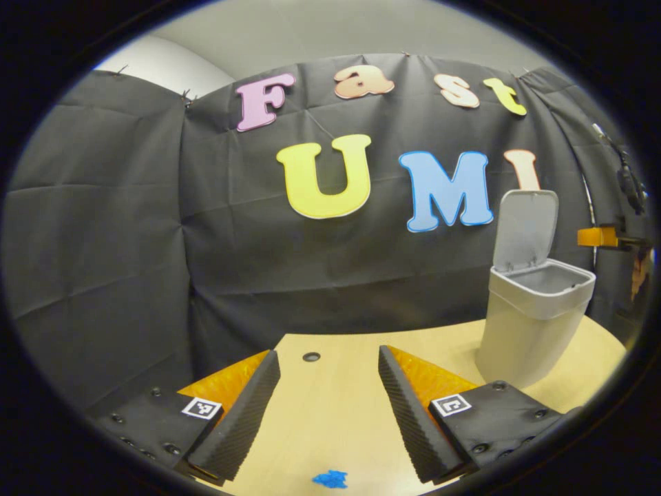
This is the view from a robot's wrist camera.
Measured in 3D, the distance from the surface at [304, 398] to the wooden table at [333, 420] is 11.3 centimeters.
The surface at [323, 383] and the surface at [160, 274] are 76.7 centimeters apart.
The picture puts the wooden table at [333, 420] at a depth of 32.4 centimeters.
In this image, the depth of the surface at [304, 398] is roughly 41.3 centimeters.
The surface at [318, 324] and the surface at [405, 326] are 32.1 centimeters apart.
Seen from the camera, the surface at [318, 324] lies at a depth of 76.0 centimeters.
